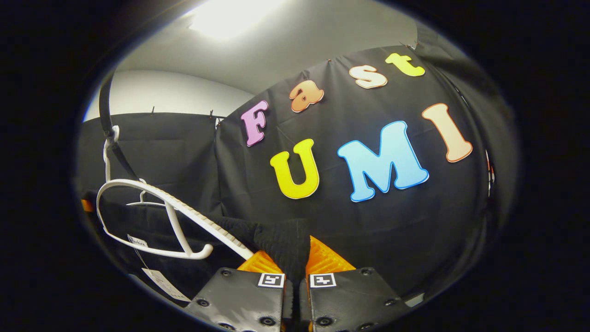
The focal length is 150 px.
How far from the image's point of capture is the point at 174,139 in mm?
913

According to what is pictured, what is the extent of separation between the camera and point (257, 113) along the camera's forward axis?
0.963m

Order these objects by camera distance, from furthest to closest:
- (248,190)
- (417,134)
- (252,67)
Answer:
1. (252,67)
2. (248,190)
3. (417,134)

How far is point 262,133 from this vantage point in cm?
91.5

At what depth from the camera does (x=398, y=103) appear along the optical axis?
1.624ft

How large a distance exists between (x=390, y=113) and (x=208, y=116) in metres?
1.507

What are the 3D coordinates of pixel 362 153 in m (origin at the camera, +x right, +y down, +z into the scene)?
(0.278, -0.076, 0.568)

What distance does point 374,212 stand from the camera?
1.664 feet

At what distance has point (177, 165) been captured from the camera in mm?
894

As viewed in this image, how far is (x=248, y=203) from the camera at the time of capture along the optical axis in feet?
2.957

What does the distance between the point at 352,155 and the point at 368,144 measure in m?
0.089

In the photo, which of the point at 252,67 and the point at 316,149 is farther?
the point at 252,67

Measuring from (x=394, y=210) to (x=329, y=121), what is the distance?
549 mm

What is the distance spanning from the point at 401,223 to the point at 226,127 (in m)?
1.416

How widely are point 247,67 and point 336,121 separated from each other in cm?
268.0

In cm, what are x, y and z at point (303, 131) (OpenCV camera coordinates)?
(3.8, -22.5, 75.4)

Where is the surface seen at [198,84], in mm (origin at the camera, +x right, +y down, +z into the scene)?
(-1931, -1913, 1948)

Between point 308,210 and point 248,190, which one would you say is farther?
point 248,190

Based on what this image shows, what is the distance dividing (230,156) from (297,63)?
248.1cm

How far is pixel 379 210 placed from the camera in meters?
0.499

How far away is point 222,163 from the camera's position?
1.110m

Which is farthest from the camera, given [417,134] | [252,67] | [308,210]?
[252,67]

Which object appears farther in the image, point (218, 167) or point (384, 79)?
point (218, 167)
